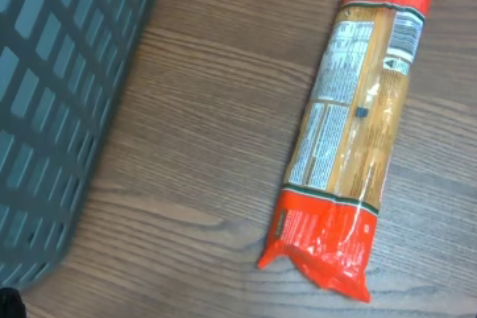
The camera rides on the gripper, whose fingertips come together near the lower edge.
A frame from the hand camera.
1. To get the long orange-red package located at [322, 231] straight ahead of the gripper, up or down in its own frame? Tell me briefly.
It's down.
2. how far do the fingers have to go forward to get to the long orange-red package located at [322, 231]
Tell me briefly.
0.20 m forward.
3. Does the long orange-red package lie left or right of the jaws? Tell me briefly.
Looks like right.
